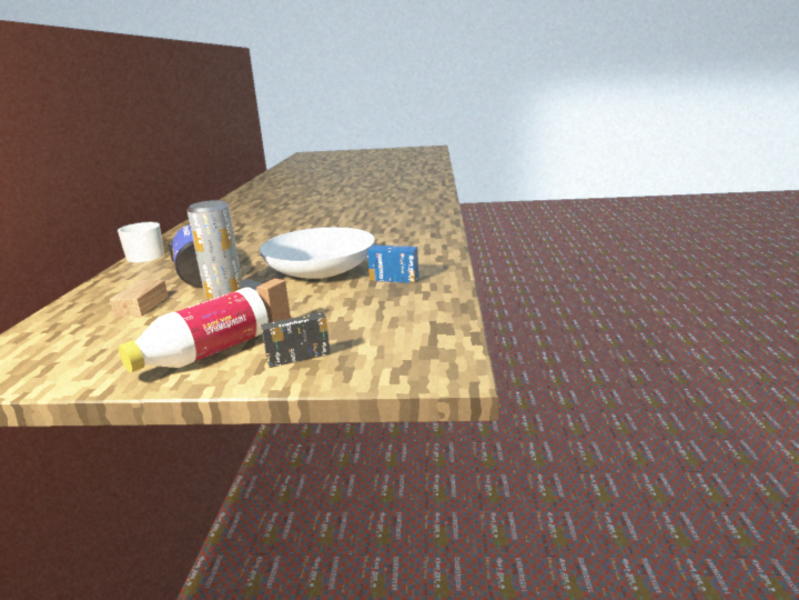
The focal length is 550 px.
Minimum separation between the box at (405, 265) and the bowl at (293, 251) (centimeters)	0.6 cm
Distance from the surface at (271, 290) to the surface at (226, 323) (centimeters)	6.6 cm
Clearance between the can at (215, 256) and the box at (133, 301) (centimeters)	6.2 cm
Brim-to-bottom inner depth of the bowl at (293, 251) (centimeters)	3.6 cm
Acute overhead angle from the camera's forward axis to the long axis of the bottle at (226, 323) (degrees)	46°
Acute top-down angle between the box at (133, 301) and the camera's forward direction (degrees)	9°
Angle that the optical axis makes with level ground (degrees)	23°
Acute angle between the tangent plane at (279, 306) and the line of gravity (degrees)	0°
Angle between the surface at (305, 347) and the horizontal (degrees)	90°
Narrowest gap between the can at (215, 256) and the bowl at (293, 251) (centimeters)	4.2 cm
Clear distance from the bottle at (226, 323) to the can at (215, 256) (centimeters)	8.6 cm
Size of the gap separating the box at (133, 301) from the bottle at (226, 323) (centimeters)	13.9 cm
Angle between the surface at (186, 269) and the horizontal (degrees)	90°
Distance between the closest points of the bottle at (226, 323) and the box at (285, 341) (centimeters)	4.4 cm
